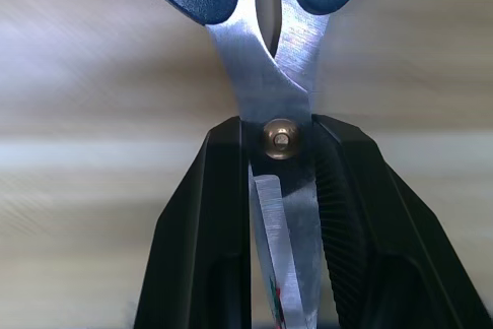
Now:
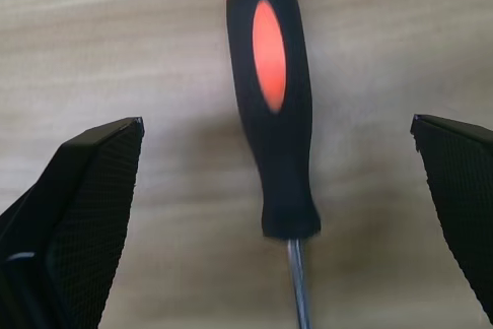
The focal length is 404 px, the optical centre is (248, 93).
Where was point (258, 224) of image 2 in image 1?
out of view
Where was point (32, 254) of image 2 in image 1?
on the gripper
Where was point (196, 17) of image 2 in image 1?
out of view
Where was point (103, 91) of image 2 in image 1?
out of view
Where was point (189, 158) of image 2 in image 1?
out of view
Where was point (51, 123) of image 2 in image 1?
out of view
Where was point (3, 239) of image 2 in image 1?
on the gripper
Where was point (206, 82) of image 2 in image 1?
out of view
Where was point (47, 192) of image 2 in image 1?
on the gripper
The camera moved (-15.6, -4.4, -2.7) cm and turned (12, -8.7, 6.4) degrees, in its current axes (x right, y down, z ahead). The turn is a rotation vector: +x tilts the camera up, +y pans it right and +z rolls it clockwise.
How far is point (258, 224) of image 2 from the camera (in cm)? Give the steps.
In image 1: out of view, so can't triangulate
Estimated depth ≈ 14.3 cm
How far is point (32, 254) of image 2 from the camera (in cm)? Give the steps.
In image 1: it moves with the camera, so can't triangulate
Estimated depth ≈ 5.7 cm
